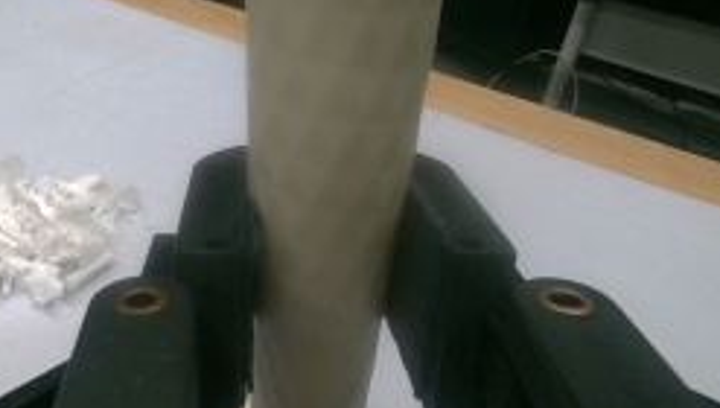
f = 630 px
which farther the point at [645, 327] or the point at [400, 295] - The point at [645, 327].
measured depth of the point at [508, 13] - 178.8 centimetres.
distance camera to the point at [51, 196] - 34.3 centimetres.
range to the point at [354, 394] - 11.9 centimetres.
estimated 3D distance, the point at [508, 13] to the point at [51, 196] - 164.0 centimetres.
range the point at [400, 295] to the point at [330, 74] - 3.7 centimetres.
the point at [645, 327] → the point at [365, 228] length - 28.8 centimetres.
